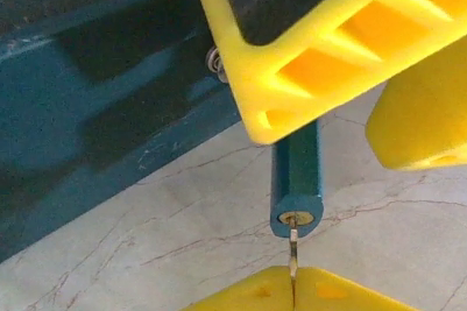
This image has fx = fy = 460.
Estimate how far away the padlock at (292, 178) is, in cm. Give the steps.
True span ≈ 1.1 cm
Edges: (271, 178), (322, 178)
Span in pixels = 322 - 271 = 51 px
Depth = focal length * true span / span in pixels = 460 * 1.1 / 51 = 9.9 cm
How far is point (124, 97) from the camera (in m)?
0.096
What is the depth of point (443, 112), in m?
0.100
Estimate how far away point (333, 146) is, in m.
0.163
